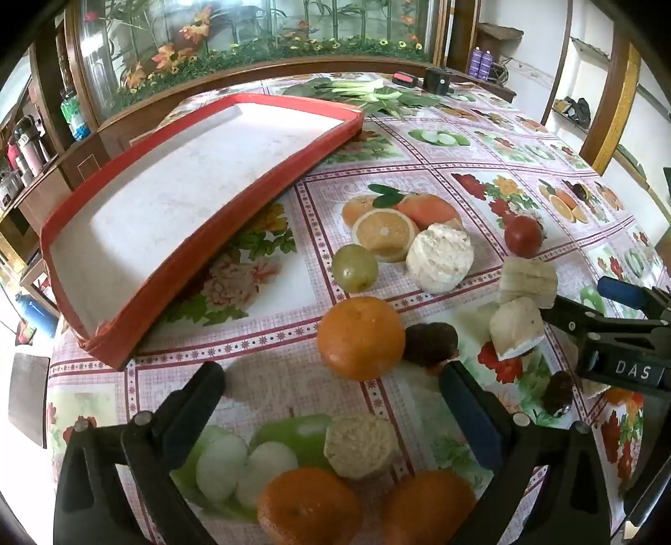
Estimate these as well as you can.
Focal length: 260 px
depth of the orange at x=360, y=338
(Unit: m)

0.090m.

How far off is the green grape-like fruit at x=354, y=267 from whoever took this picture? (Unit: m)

0.122m.

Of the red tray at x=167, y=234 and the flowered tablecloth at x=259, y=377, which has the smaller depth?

The flowered tablecloth.

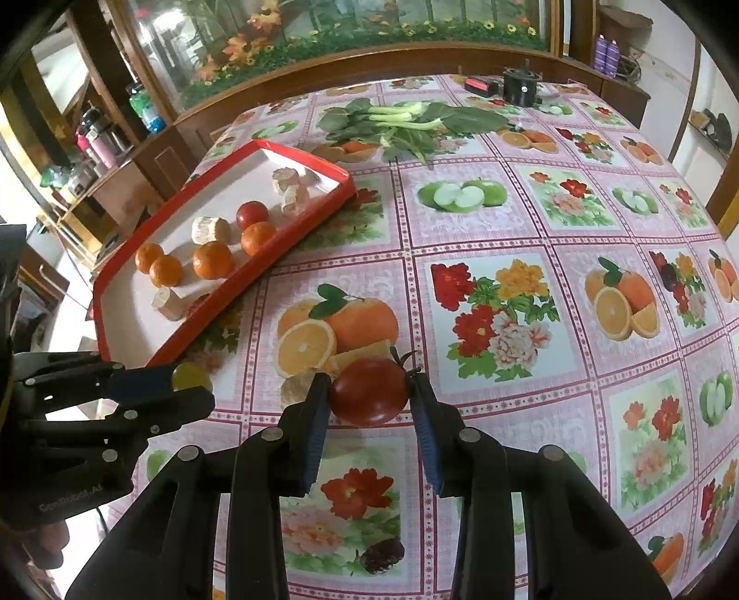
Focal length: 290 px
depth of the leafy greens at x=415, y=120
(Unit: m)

0.307m.

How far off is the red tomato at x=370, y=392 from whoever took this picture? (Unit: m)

0.103m.

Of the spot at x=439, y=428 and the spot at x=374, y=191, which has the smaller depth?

The spot at x=439, y=428.

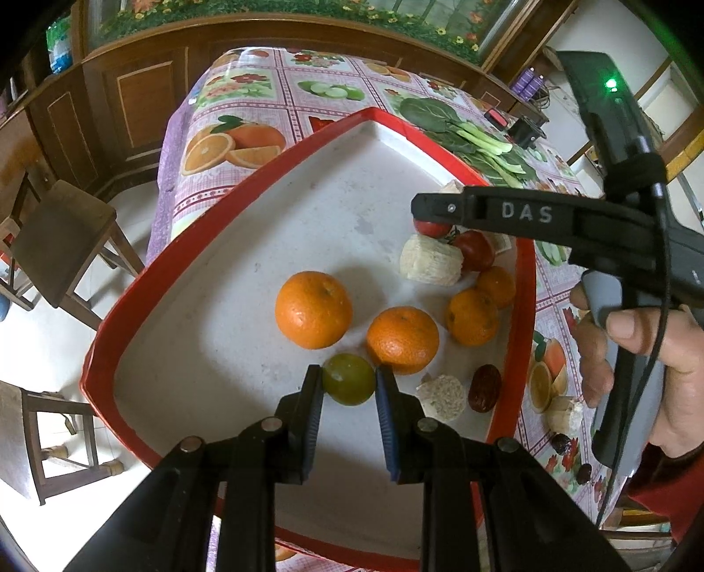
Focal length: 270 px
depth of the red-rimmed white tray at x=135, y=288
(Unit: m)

0.088m.

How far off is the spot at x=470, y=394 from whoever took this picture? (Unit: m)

0.150m.

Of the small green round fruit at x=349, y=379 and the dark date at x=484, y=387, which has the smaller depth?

The small green round fruit.

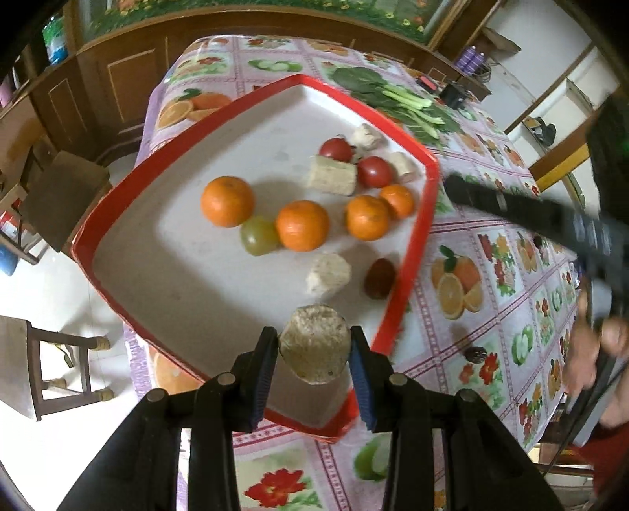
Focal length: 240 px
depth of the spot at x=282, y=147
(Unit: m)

0.199m.

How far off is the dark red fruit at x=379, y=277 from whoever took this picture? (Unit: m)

0.167m.

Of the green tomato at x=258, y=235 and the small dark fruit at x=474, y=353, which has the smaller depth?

The green tomato.

